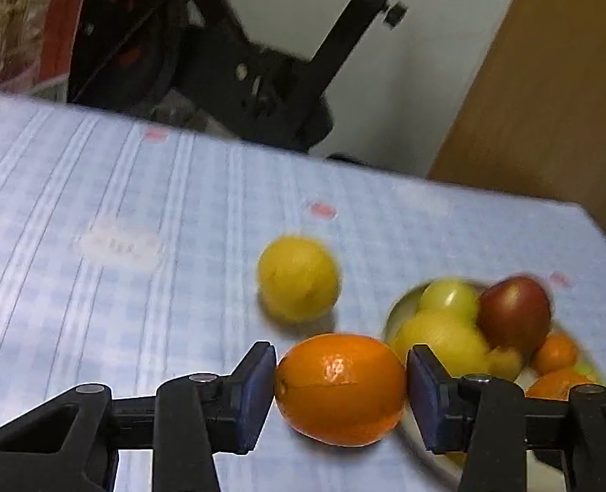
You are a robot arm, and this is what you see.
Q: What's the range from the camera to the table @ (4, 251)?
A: roughly 12.3 in
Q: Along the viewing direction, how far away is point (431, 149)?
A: roughly 53.7 in
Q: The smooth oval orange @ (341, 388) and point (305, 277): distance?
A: roughly 7.2 in
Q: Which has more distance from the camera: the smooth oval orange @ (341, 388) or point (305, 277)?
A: point (305, 277)
